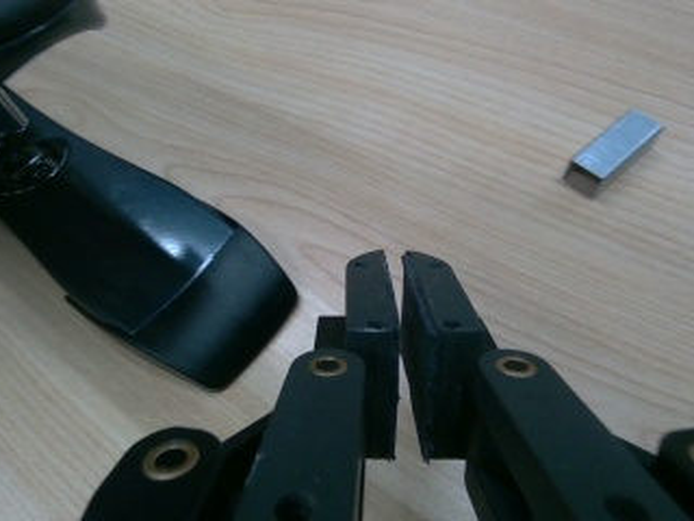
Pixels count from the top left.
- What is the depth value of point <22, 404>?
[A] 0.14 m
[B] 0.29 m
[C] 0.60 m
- A
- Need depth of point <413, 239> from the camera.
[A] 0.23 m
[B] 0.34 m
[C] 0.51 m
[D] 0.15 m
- D
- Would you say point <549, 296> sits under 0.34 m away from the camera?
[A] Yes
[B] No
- A
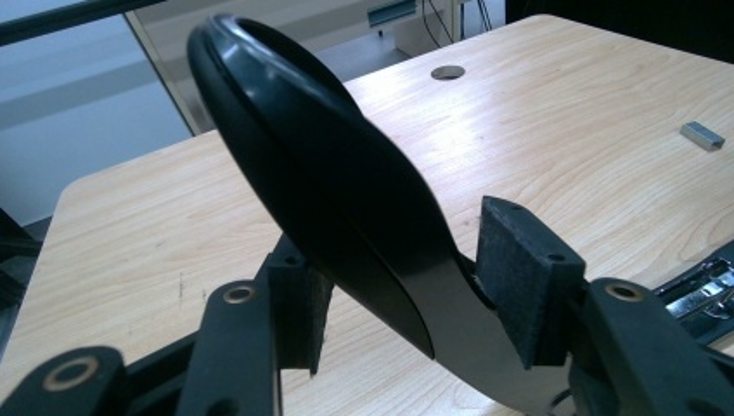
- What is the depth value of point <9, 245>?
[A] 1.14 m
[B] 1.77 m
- A
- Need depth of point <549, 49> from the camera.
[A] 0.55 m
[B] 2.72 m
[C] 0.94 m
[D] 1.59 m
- A
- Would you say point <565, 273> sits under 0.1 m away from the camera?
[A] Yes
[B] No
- A
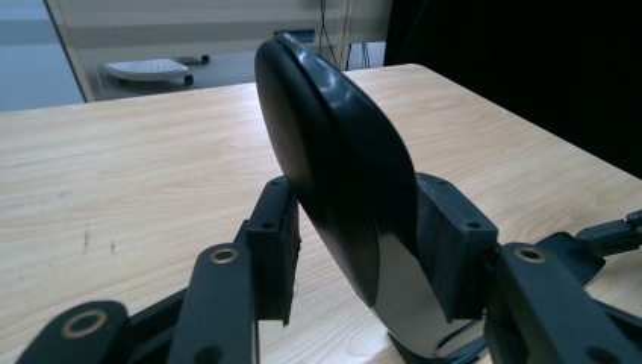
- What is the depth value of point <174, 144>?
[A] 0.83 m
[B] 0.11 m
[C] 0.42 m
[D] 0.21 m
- C
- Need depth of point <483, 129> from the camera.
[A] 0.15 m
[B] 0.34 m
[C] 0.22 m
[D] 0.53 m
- D
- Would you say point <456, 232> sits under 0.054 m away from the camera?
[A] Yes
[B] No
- B
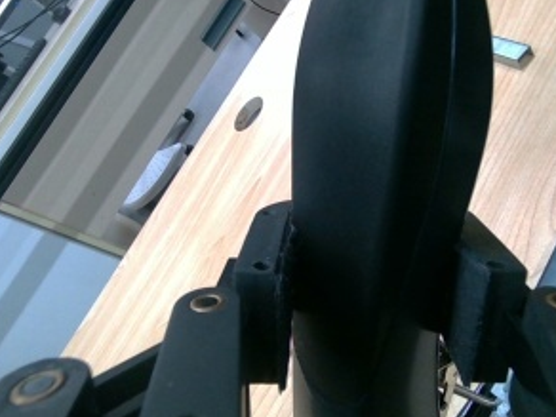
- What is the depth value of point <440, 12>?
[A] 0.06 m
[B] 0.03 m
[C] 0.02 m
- A
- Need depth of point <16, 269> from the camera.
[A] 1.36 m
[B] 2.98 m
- A
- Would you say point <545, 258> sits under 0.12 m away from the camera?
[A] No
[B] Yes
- A
